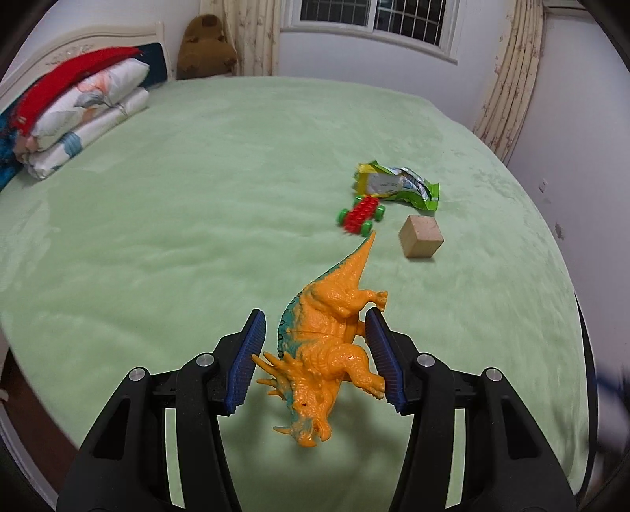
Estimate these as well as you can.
> What's the camera depth reading for the wooden cube seen at column 420, row 236?
Depth: 23.1cm.
> Estimate the distance from the camera to the orange toy dinosaur seen at column 327, row 347.
Its depth is about 9.3cm.
> How far is pixel column 508, row 309 from where the picture was taken?
Depth: 20.2cm.
> If you measured straight from the wooden cube seen at column 420, row 236 to the orange toy dinosaur seen at column 327, row 347 with a ruler, what would you get?
About 18.1cm, straight-line.
> What's the camera's distance to pixel column 276, row 172?
About 35.0cm from the camera.
